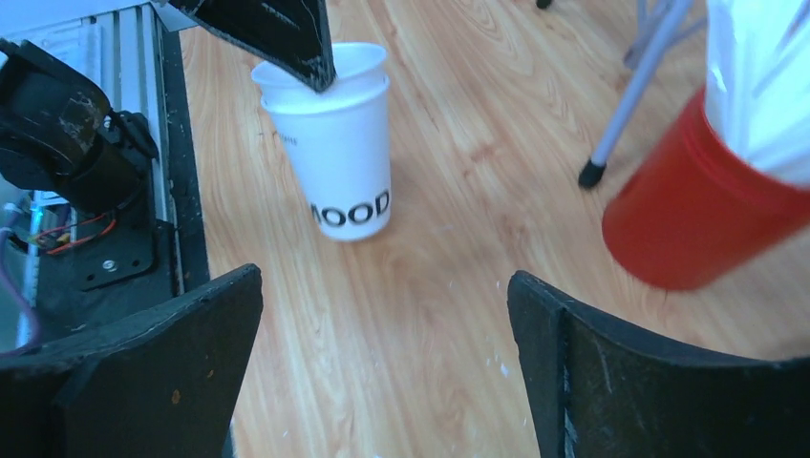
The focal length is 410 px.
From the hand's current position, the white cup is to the left.
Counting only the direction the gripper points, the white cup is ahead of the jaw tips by 12.5 centimetres.
